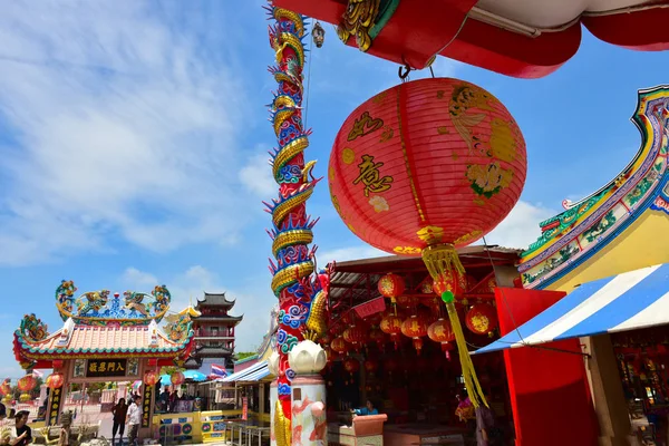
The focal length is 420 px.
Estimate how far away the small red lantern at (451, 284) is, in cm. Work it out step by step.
Edge pixels: (432, 284), (467, 284)
Physical span ~ 24.0 cm
Span in the image = 467 - 432 = 35 px
Depth = focal length * physical span / span in the image = 420 * 24.0 / 35 = 288.0 cm
